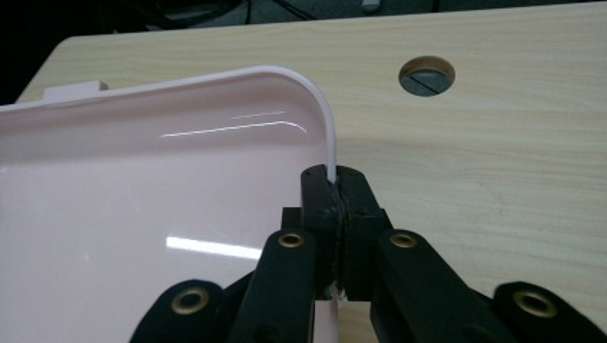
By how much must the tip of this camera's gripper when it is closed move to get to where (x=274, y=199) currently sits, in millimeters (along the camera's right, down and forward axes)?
(-23, 7, 38)

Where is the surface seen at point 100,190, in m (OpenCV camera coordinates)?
(-0.120, 0.012, 0.183)

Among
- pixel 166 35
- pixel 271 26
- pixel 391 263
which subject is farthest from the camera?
pixel 166 35

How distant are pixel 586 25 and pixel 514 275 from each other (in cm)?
23.3

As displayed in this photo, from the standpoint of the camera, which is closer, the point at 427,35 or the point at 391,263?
the point at 391,263

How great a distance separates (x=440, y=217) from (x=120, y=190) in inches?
8.51

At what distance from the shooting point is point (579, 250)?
0.661ft

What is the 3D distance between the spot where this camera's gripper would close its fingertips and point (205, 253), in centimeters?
7.6

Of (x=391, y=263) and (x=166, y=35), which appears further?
(x=166, y=35)

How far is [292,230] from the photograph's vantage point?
2.91 inches

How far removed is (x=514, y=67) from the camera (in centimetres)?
27.0

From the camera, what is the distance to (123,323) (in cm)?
14.7

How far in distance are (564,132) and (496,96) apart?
0.056 m

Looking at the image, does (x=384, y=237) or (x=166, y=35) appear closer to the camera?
(x=384, y=237)

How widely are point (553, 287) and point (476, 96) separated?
157 millimetres

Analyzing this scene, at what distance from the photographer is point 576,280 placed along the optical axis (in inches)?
7.69

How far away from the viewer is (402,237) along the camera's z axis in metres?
0.073

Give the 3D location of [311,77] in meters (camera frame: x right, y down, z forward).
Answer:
(0.009, -0.097, 0.324)

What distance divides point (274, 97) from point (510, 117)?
0.212 metres

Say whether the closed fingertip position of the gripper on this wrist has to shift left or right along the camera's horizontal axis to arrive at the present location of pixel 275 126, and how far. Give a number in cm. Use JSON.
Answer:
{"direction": "left", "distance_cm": 2.3}

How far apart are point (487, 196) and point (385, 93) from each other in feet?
0.414

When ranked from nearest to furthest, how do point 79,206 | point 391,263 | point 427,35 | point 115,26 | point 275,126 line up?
point 391,263, point 275,126, point 79,206, point 427,35, point 115,26

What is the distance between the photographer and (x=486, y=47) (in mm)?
287

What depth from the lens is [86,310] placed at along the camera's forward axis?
0.508 ft

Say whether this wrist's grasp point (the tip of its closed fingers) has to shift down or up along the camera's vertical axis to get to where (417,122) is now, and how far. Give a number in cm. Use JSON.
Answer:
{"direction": "up", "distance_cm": 4.9}

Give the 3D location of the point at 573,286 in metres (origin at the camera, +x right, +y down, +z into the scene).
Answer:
(0.170, 0.073, 0.194)

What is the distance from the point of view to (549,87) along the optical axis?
0.836ft
